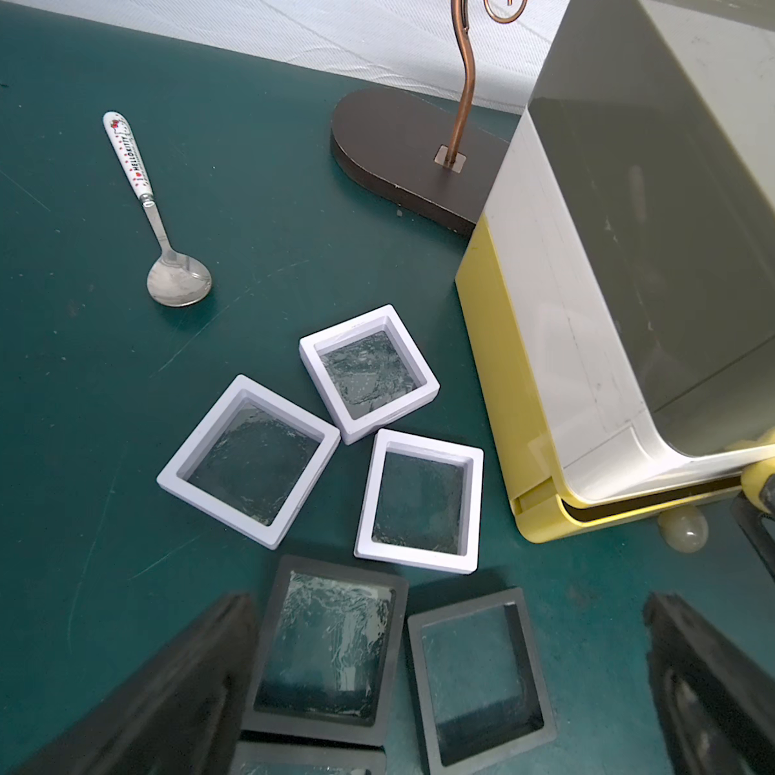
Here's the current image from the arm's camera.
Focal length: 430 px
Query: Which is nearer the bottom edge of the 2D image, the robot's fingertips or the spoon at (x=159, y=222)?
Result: the robot's fingertips
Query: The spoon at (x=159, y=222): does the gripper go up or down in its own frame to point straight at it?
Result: up
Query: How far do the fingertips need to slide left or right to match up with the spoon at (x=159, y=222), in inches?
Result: 7.8 left
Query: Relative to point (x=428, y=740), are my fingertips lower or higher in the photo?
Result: higher
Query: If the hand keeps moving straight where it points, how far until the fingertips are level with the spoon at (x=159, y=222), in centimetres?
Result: 24.5
